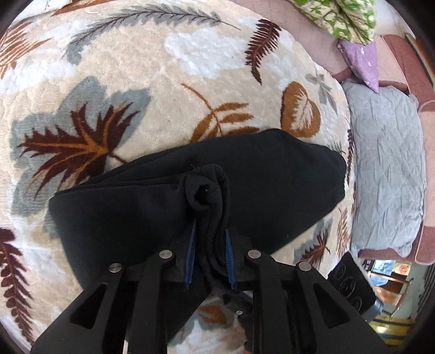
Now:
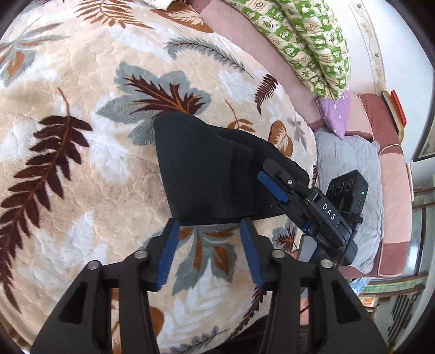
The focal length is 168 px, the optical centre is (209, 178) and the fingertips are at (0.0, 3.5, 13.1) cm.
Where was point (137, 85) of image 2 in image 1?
[32, 147]
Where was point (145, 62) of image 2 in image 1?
[37, 100]
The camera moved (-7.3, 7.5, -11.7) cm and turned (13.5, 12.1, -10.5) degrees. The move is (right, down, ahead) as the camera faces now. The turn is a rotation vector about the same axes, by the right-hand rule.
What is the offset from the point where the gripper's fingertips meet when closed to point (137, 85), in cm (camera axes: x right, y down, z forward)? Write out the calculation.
Match in image 1: (32, 147)
Lens distortion: too large to triangulate
Depth ≈ 17.1 cm
Right of the camera ≈ -8.8 cm
Down from the camera ≈ -11.4 cm
Offset = (right, down, depth) − fingertips = (-8.8, -11.4, 17.1) − (0.0, 3.5, 13.1) = (-8.8, -14.9, 4.0) cm
Between the fingers? no
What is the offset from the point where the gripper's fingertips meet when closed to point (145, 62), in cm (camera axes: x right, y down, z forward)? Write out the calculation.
Match in image 1: (37, 100)
Lens distortion: too large to triangulate
Depth ≈ 17.9 cm
Right of the camera ≈ -8.8 cm
Down from the camera ≈ -16.0 cm
Offset = (right, down, depth) − fingertips = (-8.8, -16.0, 17.9) − (0.0, 3.5, 13.1) = (-8.8, -19.5, 4.8) cm
Between the fingers? no
